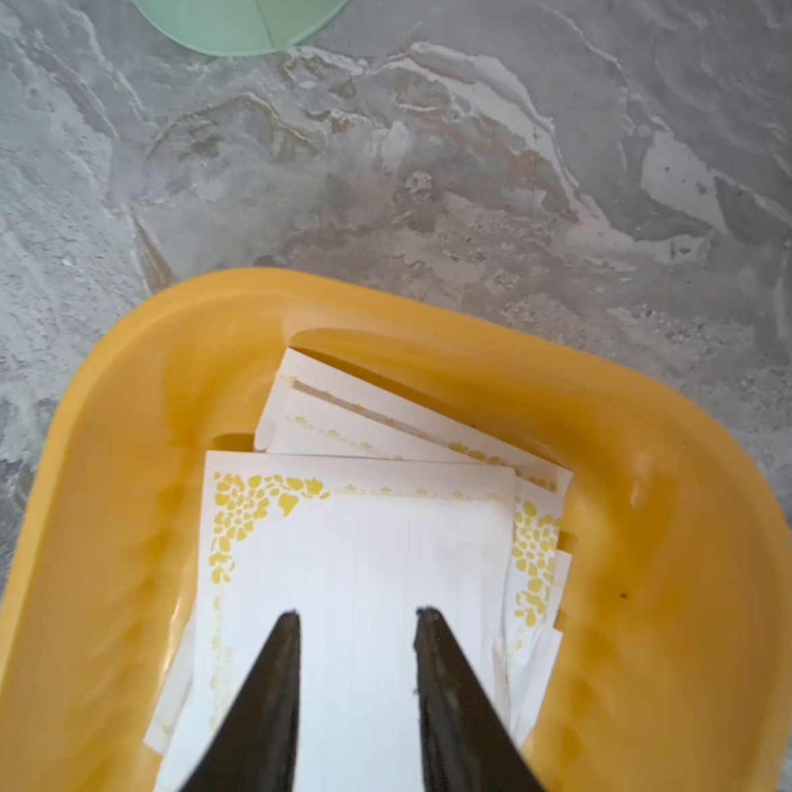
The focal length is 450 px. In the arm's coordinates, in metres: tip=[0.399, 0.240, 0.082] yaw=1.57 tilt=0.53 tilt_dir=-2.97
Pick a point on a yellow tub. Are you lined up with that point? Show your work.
Yellow tub: pixel (682, 663)
Going straight down, the gripper lands at: (383, 554)
Offset right in the picture ≈ 0.079 m
Offset up in the picture ≈ -0.016 m
Picture right, in the arm's axes = (cos(yaw), sin(yaw)) = (cos(1.57), sin(1.57)) = (0.001, 1.000)
Picture up, in the arm's axes = (-sin(yaw), cos(yaw)) = (-1.000, 0.001)
Move = offset right × picture right + offset up × picture up = 0.079 × (0.001, 1.000) + (-0.016) × (-1.000, 0.001) = (0.016, 0.079) m
Target = tip + move = (0.399, 0.240) + (0.016, 0.079) = (0.415, 0.319) m
Length of the move = √(0.016² + 0.079²) = 0.081 m
Lined up (within 0.02 m)? 0.081 ≥ 0.02, so no
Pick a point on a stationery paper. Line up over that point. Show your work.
Stationery paper: pixel (351, 541)
Going straight down, the gripper lands at: (383, 554)
Offset right in the picture ≈ -0.010 m
Offset up in the picture ≈ 0.003 m
Picture right, in the arm's axes = (cos(yaw), sin(yaw)) = (cos(1.57), sin(1.57)) = (0.001, 1.000)
Picture up, in the arm's axes = (-sin(yaw), cos(yaw)) = (-1.000, 0.001)
Move = offset right × picture right + offset up × picture up = -0.010 × (0.001, 1.000) + 0.003 × (-1.000, 0.001) = (-0.003, -0.010) m
Target = tip + move = (0.399, 0.240) + (-0.003, -0.010) = (0.396, 0.230) m
Length of the move = √((-0.003)² + (-0.010)²) = 0.010 m
Lined up before the move (within 0.02 m)? 0.010 < 0.02, so yes
